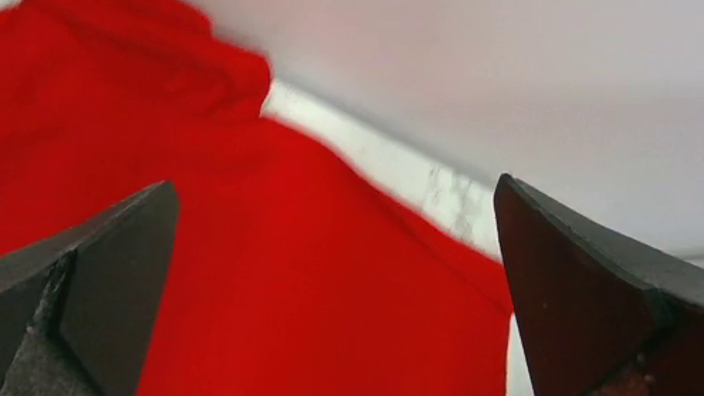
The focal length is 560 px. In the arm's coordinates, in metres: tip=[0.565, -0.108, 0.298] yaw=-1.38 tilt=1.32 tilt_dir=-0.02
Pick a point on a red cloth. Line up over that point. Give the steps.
Red cloth: at (330, 330)
Where the gripper would land: (67, 280)
Error right in the picture ~ 0.211 m
Error up in the picture ~ -0.026 m
Picture right, in the arm's axes = (cos(yaw), sin(yaw)) = (cos(-1.38), sin(-1.38)) = (0.190, -0.982)
Picture up, in the arm's axes = (-sin(yaw), cos(yaw)) = (0.982, 0.190)
Move = error right * picture right + error up * picture up = 0.211 * (0.190, -0.982) + (-0.026) * (0.982, 0.190) = (0.015, -0.212) m
Goal = tip + move = (0.565, -0.108) + (0.015, -0.212) = (0.580, -0.320) m
Length of the move = sqrt(0.015**2 + (-0.212)**2) = 0.213 m
Lined up already (within 0.02 m)? 0.213 >= 0.02, so no
